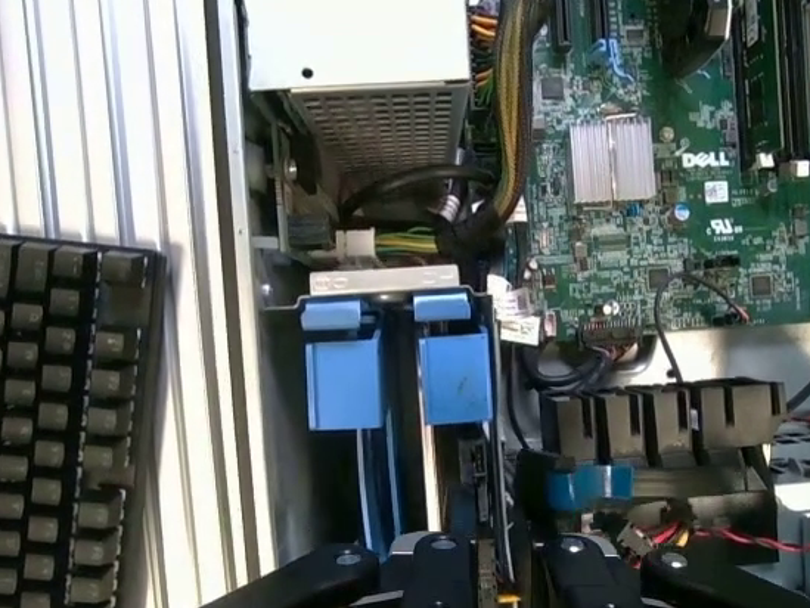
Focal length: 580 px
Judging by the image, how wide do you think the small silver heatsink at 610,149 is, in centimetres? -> 4.4
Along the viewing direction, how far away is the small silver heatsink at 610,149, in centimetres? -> 30.6
